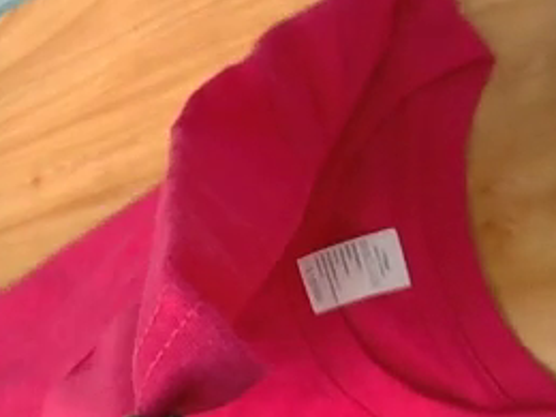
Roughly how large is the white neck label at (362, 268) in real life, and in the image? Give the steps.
Physical span ≈ 4.0 cm
Edges: (305, 285), (404, 256)
Apparent span = √((404 - 305)² + (285 - 256)²) = 103 px
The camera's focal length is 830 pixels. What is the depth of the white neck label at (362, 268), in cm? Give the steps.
Depth = focal length · physical span / apparent span = 830 · 4.0 / 103 = 32.2 cm
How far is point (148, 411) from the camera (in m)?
0.146
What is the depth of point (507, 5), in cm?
30.6
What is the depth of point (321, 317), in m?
0.341
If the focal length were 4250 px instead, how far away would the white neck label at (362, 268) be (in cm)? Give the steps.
Depth = focal length · physical span / apparent span = 4250 · 4.0 / 103 = 165.0 cm
